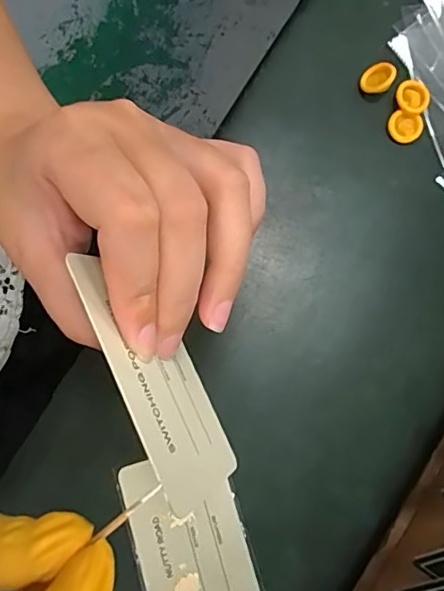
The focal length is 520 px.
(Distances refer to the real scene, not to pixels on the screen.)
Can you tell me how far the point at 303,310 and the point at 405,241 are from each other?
71 millimetres

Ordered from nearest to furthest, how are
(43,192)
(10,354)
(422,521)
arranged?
(43,192)
(422,521)
(10,354)

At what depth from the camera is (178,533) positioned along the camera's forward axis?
0.883 ft

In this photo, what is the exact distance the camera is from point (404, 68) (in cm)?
30.8

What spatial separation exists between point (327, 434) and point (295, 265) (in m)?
0.09

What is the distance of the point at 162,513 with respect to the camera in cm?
27.0

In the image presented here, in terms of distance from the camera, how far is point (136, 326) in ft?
0.53

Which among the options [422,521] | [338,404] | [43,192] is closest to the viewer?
[43,192]

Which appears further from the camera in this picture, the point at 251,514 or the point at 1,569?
the point at 251,514

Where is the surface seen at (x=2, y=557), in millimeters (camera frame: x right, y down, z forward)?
(-57, 68, 136)

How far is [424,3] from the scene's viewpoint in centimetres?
31.4

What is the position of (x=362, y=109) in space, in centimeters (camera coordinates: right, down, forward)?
(8.5, -11.2, 30.7)

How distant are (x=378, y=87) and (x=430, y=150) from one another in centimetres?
4.8

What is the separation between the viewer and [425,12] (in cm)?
31.2

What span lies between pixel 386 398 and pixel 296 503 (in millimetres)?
73

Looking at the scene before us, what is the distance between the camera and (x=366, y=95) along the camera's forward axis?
306 millimetres

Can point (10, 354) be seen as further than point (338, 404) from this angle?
Yes

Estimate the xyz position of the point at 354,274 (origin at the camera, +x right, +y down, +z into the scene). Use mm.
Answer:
(75, -12, 293)

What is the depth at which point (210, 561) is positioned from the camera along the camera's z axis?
268mm

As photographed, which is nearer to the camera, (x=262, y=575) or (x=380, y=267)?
(x=262, y=575)

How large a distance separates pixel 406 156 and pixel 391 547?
0.687 feet

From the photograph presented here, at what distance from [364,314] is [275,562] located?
5.38 inches

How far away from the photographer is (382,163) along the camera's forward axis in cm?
30.3
